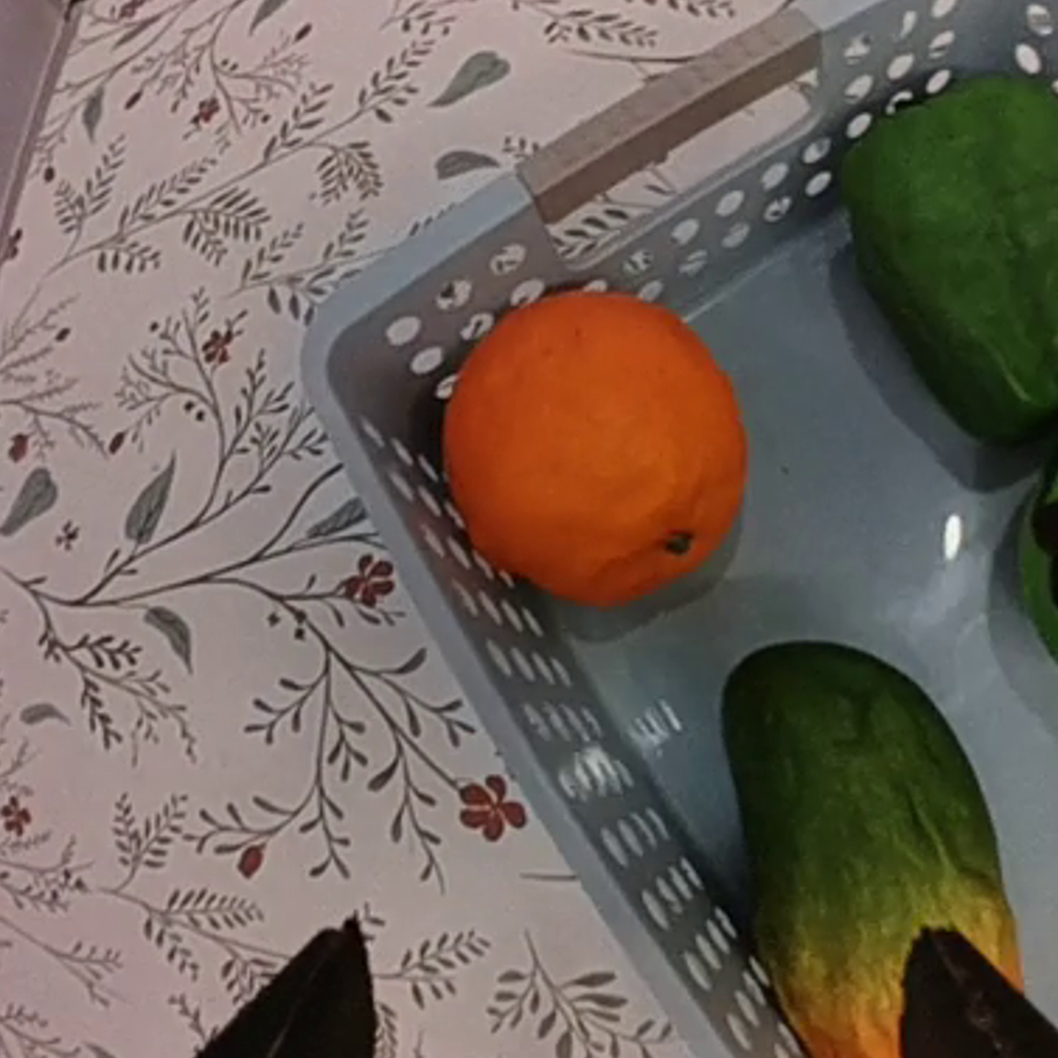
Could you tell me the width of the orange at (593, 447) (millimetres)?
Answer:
69 millimeters
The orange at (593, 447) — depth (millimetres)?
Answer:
201 millimeters
